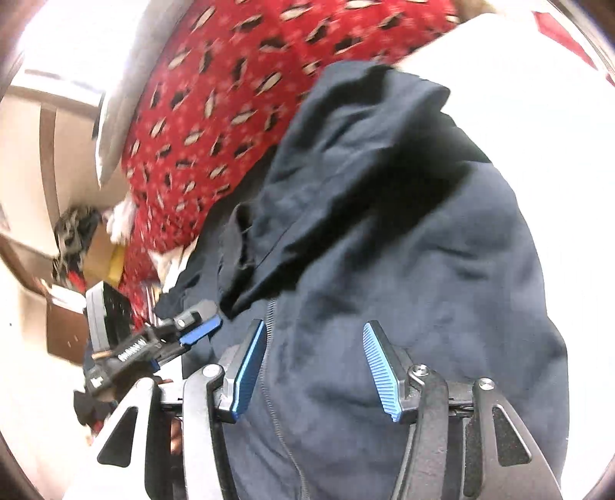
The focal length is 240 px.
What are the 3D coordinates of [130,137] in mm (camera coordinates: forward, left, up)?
(351, 385, 266)

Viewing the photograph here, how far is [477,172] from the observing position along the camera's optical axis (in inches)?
4.48

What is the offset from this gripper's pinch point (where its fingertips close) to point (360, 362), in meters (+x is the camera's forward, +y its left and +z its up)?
(0.005, -0.031, -0.026)

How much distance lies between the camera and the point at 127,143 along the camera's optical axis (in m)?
0.36

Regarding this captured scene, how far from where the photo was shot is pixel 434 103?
0.355 feet

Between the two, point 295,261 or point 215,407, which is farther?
point 295,261

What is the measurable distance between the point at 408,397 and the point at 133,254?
3.303ft

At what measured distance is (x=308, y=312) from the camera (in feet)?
0.55

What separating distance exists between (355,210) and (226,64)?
0.34 m

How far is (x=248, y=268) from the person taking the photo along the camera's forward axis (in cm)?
22.7

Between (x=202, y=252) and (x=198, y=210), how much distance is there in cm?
20.9

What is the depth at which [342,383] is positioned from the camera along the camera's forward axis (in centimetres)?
13.7

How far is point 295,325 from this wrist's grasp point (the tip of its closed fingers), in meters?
0.05

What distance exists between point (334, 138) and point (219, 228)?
285 mm

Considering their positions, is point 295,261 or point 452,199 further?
point 295,261

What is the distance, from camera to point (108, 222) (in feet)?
2.14

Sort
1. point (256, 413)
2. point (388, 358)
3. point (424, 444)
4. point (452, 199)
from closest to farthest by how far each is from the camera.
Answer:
point (424, 444)
point (388, 358)
point (452, 199)
point (256, 413)

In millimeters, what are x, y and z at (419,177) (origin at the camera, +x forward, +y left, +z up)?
(137, -72, 55)

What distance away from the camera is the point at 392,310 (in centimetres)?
13.2

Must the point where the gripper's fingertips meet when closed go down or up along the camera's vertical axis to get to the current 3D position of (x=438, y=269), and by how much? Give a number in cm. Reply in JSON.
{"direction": "up", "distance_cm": 3.2}

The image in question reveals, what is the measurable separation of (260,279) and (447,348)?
0.539ft

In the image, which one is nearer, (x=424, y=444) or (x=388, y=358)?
(x=424, y=444)

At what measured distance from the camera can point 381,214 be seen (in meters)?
0.15

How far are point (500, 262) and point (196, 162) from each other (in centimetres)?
52.5

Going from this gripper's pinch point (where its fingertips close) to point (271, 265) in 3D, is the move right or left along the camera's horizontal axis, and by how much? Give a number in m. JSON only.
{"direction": "left", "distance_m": 0.033}

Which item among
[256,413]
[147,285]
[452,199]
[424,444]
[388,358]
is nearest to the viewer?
[424,444]

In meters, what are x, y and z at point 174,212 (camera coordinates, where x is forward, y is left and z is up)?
(0.565, 0.365, 0.133)
